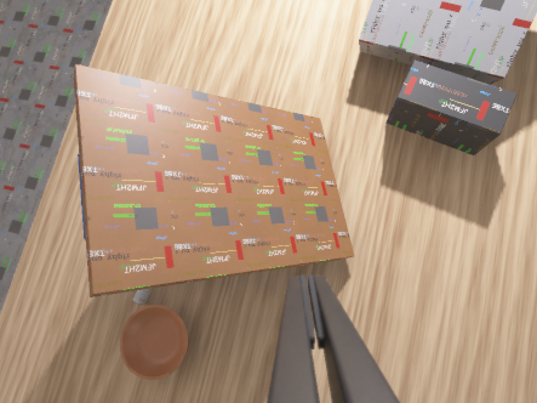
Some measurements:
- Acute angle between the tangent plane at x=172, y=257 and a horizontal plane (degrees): 42
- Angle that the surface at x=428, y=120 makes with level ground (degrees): 90
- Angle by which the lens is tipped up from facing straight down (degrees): 17
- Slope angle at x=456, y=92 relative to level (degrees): 0
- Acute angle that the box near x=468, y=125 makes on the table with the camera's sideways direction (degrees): 26
